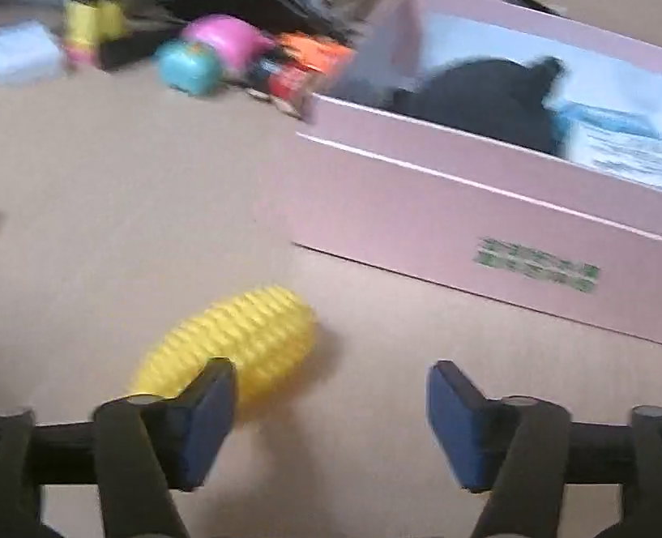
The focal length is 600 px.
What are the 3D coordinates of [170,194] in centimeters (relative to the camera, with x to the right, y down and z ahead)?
(-7.5, -3.4, 27.4)

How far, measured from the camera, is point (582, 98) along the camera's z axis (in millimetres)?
355

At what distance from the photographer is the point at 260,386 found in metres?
0.162

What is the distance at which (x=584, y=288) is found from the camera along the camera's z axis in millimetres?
224

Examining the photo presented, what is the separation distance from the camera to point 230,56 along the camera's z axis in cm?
34.1

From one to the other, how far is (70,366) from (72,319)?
0.022 metres

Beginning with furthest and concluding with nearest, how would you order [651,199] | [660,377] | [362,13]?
[362,13]
[660,377]
[651,199]

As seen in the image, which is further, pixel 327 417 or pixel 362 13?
pixel 362 13

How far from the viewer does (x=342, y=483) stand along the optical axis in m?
0.177

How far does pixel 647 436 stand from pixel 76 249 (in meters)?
0.225

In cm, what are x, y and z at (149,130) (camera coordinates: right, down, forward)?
(-10.0, -7.5, 31.7)

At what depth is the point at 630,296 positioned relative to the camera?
0.220 metres

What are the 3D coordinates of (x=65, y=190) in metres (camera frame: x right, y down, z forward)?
(-0.127, -0.036, 0.270)

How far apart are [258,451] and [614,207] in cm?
14.7

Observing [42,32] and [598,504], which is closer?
[598,504]

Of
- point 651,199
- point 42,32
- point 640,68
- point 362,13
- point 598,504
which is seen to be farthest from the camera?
point 362,13

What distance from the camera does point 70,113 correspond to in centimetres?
32.4

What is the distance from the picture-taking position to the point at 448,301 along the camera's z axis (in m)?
0.240

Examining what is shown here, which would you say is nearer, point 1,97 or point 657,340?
point 657,340

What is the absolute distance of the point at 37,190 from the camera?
0.268m

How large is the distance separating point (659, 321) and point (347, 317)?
129 millimetres

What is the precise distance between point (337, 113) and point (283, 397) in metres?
0.100

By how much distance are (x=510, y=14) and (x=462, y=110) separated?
0.152 meters
